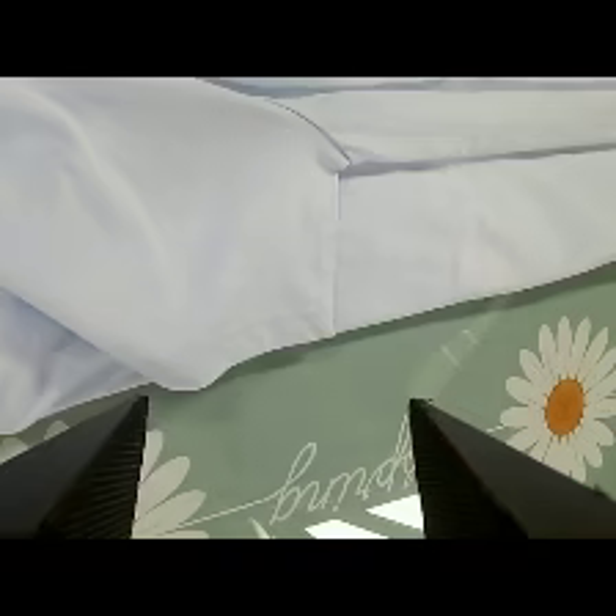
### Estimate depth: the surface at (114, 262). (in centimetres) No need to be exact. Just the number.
28

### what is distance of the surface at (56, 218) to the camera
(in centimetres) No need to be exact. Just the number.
27

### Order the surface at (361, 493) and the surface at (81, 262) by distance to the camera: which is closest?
surface at (81, 262)

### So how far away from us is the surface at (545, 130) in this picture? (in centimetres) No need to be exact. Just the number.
41

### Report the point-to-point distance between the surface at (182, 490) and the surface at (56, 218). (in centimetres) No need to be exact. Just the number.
14

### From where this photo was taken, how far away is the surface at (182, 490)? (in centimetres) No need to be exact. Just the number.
31

